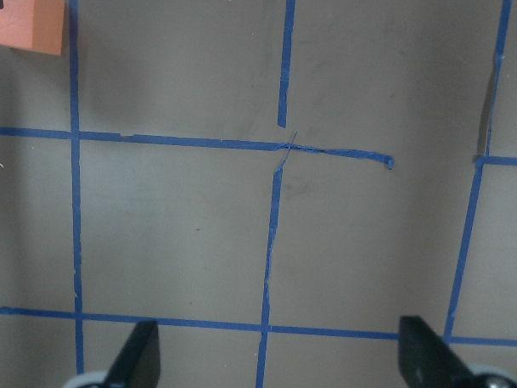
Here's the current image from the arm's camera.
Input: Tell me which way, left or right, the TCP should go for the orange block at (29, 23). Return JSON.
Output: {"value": "left"}
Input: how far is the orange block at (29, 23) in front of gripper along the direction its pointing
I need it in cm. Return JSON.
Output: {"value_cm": 24.7}
